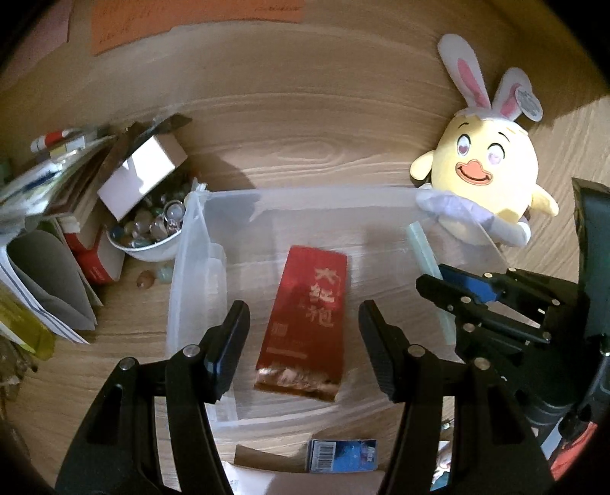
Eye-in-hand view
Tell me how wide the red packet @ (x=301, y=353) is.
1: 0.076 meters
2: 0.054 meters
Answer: 2
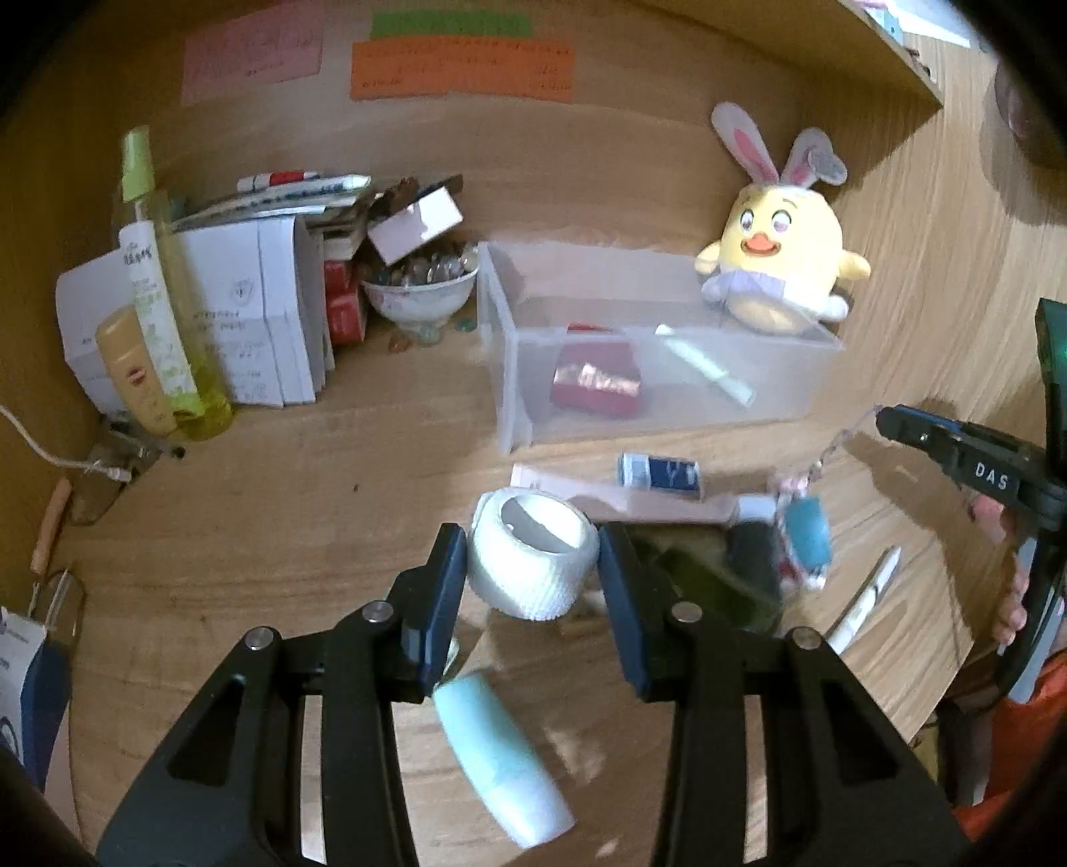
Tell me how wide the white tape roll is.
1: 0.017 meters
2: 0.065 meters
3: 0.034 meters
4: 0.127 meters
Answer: 3
